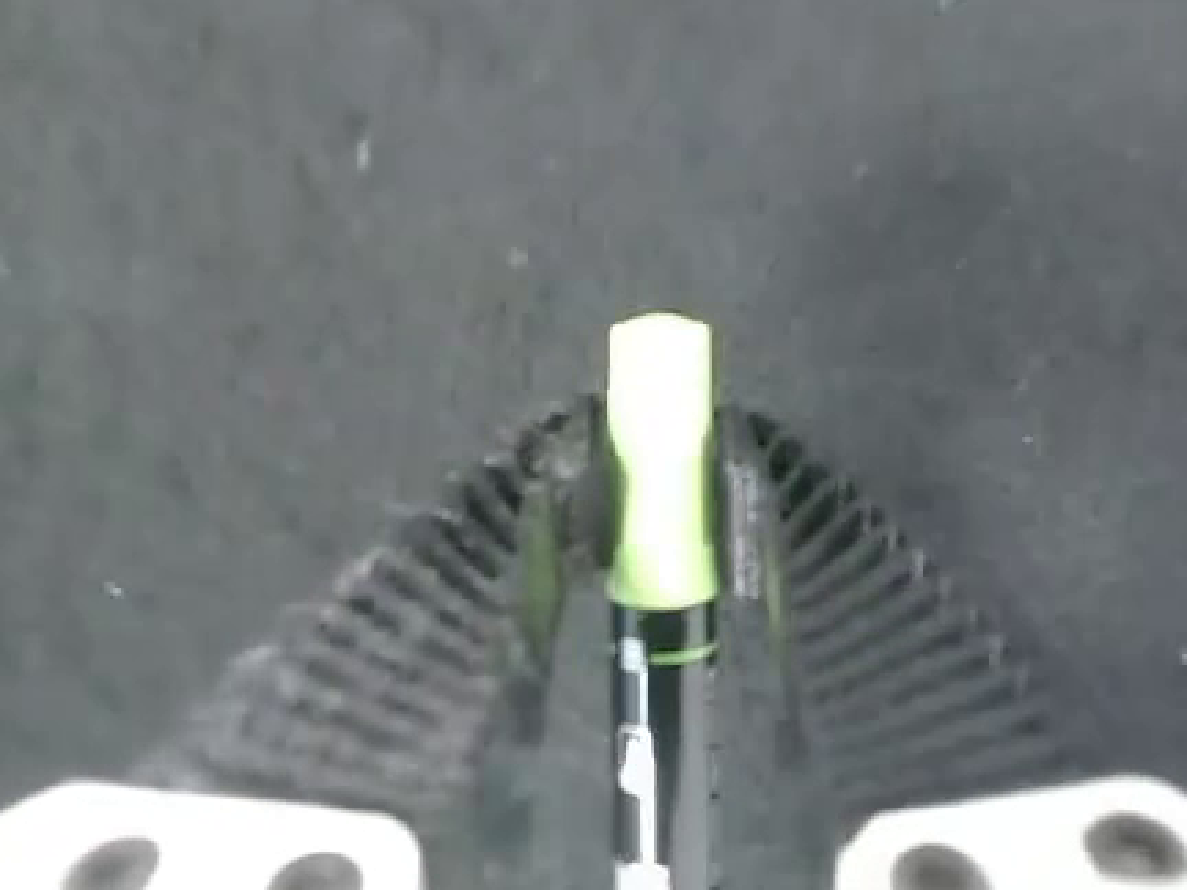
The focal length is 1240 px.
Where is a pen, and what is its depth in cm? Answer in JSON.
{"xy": [660, 531], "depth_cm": 12.2}
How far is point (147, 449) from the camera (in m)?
0.16
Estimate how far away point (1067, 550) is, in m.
0.16
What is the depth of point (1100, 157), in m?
0.15
